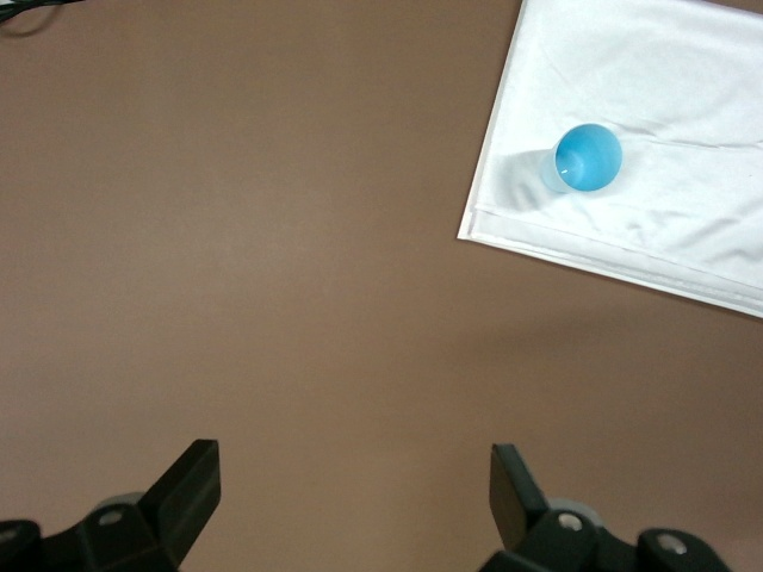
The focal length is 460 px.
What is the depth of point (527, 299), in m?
0.610
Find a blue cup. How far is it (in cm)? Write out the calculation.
Location: (584, 161)
Edges: (581, 125), (581, 191)
Size in pixels = 191 − 125 = 66 px
Actual size ≈ 7.3 cm
Distance = focal length × actual size ÷ size in pixels = 460 × 7.3 ÷ 66 = 50.9 cm
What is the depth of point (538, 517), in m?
0.113
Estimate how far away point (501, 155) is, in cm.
59.2
